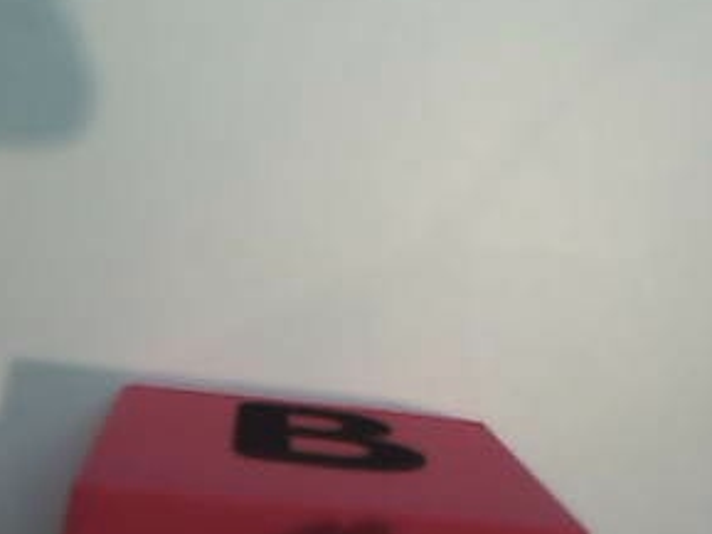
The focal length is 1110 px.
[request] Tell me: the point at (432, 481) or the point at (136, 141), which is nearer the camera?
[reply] point at (432, 481)
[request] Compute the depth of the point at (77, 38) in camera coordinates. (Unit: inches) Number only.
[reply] 6.1
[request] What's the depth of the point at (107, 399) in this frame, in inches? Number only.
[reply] 6.3
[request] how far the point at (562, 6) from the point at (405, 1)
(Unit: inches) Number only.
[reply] 0.9
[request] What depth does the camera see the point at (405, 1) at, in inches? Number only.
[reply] 6.3
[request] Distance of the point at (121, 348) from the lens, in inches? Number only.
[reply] 6.3
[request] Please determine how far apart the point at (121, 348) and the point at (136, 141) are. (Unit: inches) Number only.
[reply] 1.1
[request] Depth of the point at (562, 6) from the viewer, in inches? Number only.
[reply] 6.4
